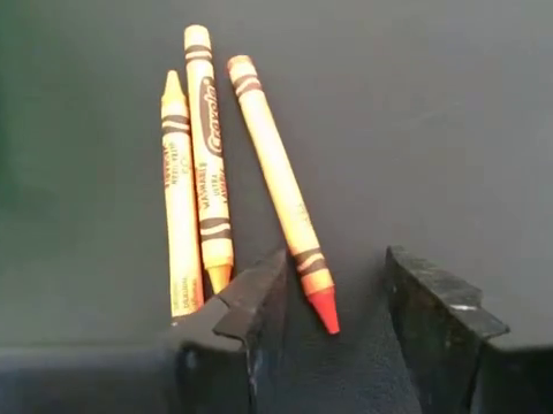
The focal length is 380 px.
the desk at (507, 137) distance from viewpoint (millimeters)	127
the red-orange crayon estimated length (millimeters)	96
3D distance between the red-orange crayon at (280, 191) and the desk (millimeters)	80
